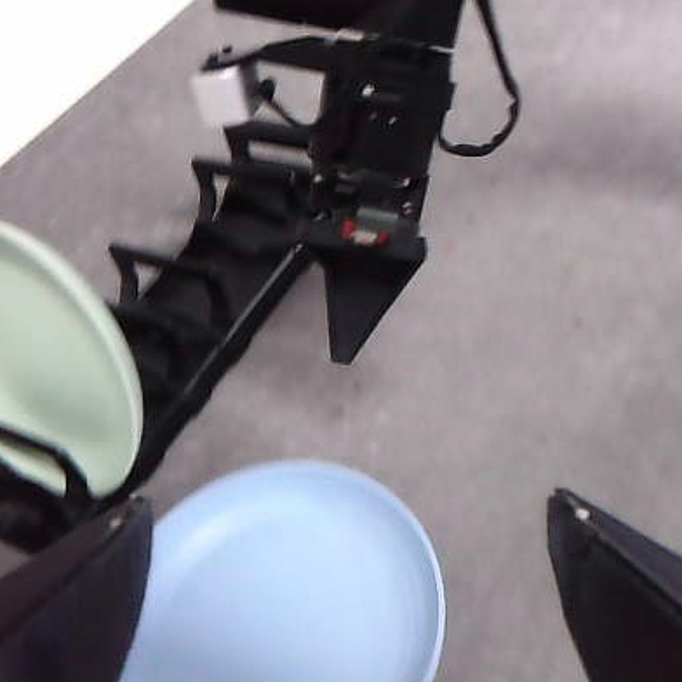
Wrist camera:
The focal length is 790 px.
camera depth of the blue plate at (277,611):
464 mm
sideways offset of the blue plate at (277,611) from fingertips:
44 mm to the left
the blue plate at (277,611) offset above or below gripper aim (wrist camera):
230 mm down
